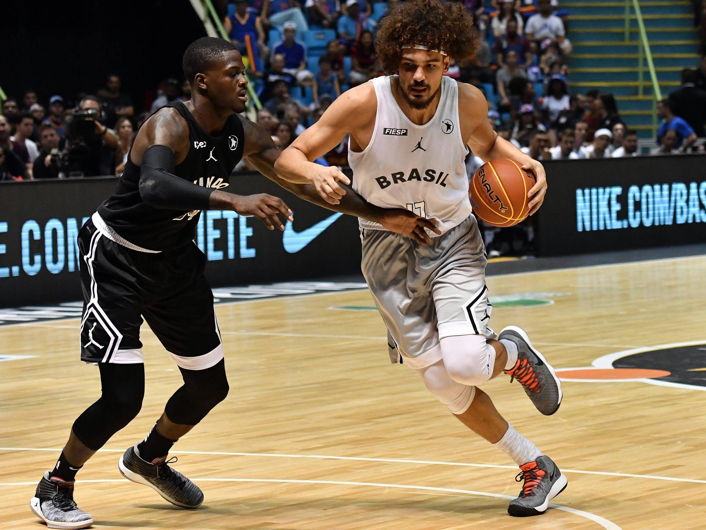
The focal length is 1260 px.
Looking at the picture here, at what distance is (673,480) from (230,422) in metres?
2.49

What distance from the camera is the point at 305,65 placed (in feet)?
60.7

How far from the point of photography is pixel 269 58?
1849cm

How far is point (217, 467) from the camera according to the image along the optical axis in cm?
568

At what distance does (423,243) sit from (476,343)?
0.42 m

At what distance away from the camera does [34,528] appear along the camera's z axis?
4.67m

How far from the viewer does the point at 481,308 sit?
480 centimetres

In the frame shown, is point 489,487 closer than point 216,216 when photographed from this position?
Yes

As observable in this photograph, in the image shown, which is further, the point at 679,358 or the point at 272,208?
the point at 679,358

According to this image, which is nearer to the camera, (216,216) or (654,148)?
(216,216)

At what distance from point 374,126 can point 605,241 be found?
460 inches

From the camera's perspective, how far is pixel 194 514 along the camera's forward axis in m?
4.90

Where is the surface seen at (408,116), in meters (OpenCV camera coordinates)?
(0.21, -0.56, 4.77)

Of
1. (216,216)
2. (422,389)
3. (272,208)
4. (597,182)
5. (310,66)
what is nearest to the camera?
(272,208)

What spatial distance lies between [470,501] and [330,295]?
7.74m

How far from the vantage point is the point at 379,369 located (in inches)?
331

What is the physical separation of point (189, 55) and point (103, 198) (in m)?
7.51

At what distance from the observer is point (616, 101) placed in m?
21.5

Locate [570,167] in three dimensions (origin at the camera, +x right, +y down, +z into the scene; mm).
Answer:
(2658, -1188, 15434)

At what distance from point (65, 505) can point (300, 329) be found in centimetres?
577

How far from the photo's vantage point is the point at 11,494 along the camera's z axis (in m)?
5.21

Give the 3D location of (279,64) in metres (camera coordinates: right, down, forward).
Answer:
(-1.04, -2.85, 17.95)

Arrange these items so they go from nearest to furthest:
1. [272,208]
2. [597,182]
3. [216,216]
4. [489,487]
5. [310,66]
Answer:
1. [272,208]
2. [489,487]
3. [216,216]
4. [597,182]
5. [310,66]
